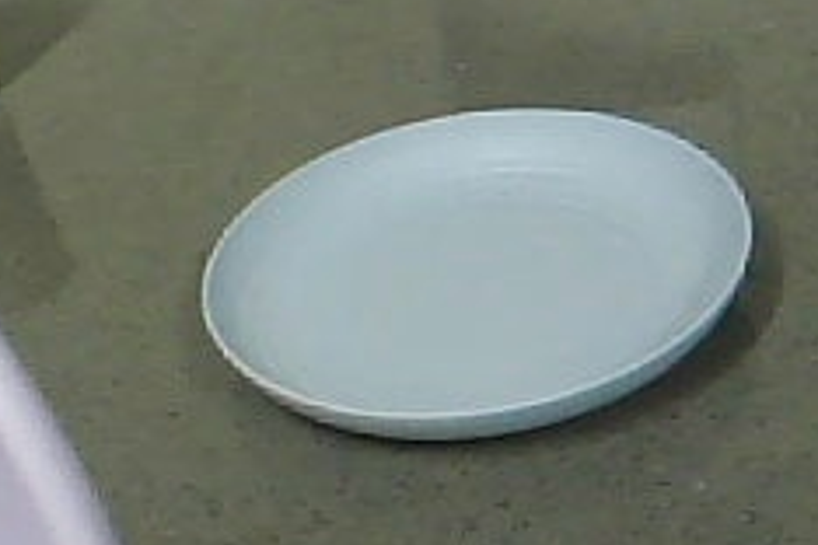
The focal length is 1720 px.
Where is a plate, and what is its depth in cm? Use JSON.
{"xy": [466, 274], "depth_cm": 74.5}
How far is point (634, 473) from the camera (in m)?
0.626
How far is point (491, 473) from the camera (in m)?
0.645
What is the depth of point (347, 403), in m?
0.684
